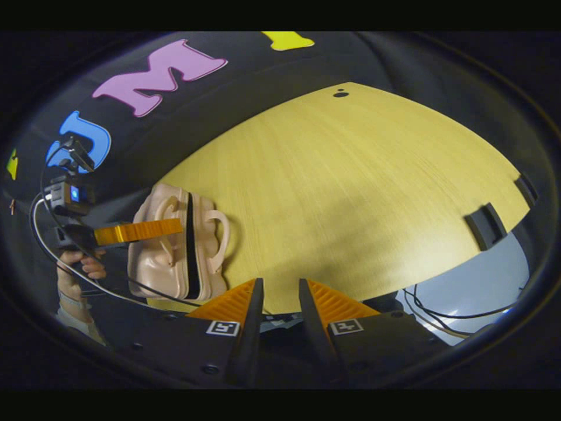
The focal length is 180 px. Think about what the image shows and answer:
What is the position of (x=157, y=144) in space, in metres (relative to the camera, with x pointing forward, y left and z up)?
(0.534, 0.500, 0.329)

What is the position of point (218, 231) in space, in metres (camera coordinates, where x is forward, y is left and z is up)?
(0.392, 0.144, -0.053)

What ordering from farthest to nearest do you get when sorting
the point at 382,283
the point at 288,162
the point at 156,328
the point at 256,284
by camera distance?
the point at 288,162 > the point at 382,283 > the point at 256,284 > the point at 156,328

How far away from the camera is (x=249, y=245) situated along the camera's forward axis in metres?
0.340

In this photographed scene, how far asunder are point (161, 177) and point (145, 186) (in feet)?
0.374

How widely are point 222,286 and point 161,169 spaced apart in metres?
0.708

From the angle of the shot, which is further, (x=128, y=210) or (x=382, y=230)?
(x=128, y=210)

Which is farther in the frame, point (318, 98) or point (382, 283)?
point (318, 98)

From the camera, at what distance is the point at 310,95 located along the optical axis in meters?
0.495

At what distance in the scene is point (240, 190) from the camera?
42.3 cm

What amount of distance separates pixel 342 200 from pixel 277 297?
0.728 ft

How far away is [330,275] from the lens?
250 millimetres

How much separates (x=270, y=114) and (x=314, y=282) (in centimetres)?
61.4

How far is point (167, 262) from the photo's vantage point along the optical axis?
23.4 centimetres

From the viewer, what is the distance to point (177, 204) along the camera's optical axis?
1.000 feet

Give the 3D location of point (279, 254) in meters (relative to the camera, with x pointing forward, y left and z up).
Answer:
(0.304, 0.002, -0.088)

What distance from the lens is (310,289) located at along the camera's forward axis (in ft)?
0.395

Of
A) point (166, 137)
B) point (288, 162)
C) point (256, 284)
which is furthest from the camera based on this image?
point (166, 137)

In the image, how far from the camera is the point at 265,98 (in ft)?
1.764

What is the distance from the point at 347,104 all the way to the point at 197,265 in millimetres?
598

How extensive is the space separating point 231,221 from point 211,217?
0.155ft

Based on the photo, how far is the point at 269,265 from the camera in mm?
303

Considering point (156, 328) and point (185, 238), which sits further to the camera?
point (185, 238)
